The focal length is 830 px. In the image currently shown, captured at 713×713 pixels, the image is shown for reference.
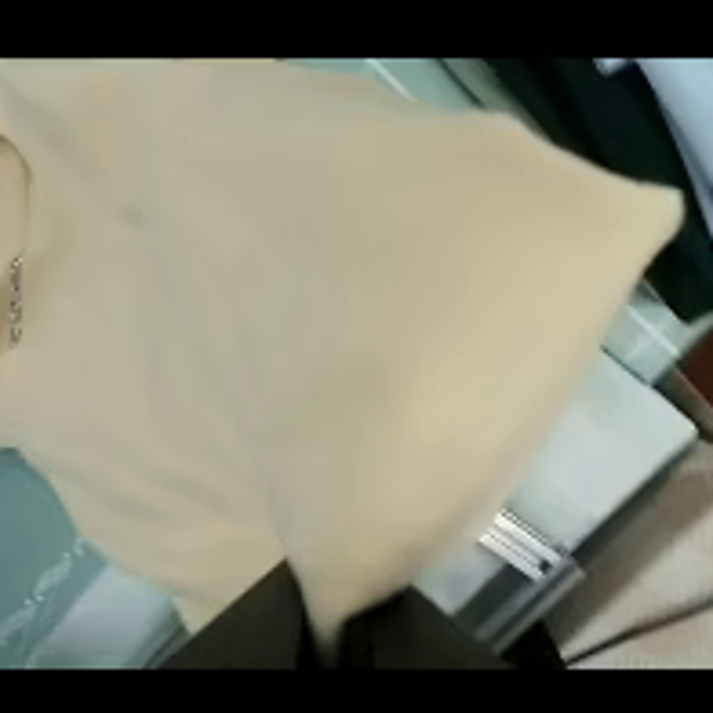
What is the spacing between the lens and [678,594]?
0.547 m

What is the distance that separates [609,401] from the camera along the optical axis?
0.488m

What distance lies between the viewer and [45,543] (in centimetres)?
45.5

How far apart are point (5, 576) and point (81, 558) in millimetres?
44

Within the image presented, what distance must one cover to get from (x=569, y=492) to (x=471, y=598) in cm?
9.1

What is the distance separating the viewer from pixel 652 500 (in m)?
0.518

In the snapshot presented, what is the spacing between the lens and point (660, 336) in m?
0.481

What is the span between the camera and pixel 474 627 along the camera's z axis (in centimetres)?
52.5

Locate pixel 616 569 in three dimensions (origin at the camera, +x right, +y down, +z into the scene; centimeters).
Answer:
(16.6, 13.7, 53.4)

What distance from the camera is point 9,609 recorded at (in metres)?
0.463

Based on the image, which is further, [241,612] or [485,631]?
[485,631]

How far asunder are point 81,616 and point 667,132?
1.361ft

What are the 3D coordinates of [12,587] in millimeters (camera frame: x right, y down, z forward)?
(-195, 131, 460)

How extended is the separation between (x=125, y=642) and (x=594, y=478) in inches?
11.69

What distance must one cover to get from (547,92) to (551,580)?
288 mm

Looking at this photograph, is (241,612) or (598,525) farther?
(598,525)

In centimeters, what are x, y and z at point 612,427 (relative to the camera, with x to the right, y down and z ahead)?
(15.0, 4.2, 49.4)

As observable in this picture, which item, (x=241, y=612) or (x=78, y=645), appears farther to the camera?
(x=78, y=645)

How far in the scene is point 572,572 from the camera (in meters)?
0.520

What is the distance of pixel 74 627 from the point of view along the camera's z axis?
0.473 meters

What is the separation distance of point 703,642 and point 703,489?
114 millimetres
